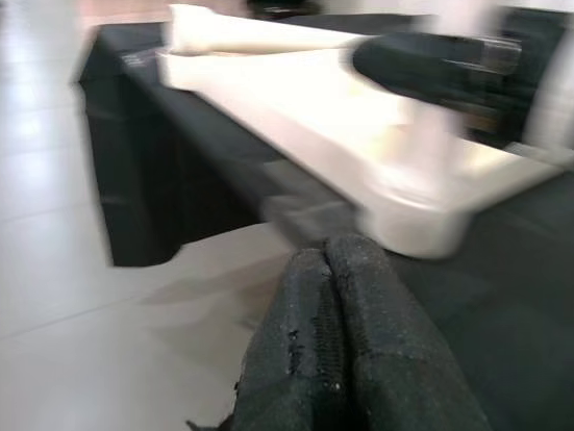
> depth of point column 197, row 136 relative to point column 555, row 386, how much more
Roughly 21.2 centimetres.
> Please estimate how far point column 371, row 260 lies from point column 197, row 136.
32.2 centimetres
> Say how far point column 91, row 65 is from point column 555, row 386.
Best guess: 78.4 centimetres.
> Compare point column 91, row 65 with point column 371, row 260: which one is closer to the camera?
Point column 371, row 260 is closer.
> Straight-line distance, point column 290, row 173 to point column 373, row 244?
About 22.5 centimetres apart.
> Which is the closer of the two, point column 373, row 244 or point column 290, row 173?
It looks like point column 373, row 244 is nearer.
> What is the depth value of point column 261, row 172?
I'd say 31.7 centimetres.
